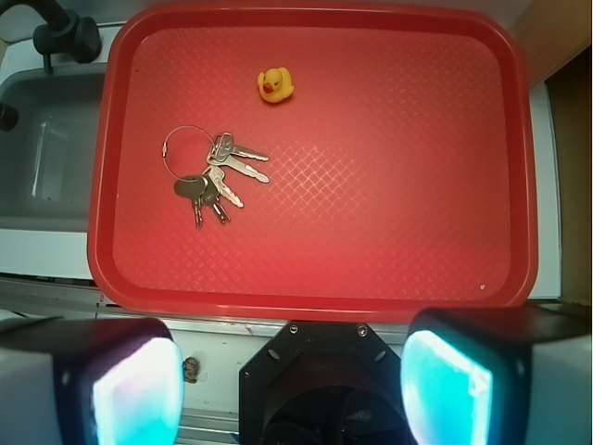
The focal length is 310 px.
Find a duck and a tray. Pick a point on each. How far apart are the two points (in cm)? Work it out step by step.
Duck: pixel (274, 83), depth ≈ 27.4 cm
Tray: pixel (390, 186), depth ≈ 28.5 cm
Offset across the image ≈ 14.2 cm
Depth offset = 28.5 - 27.4 = 1.1 cm
Straight-line distance = sqrt(offset across the image^2 + depth offset^2) = sqrt(14.2^2 + 1.1^2) = 14.2 cm
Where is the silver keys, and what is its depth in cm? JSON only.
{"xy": [208, 176], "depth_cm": 29.0}
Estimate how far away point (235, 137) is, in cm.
29.5
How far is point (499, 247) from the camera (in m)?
0.276
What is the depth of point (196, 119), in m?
0.298
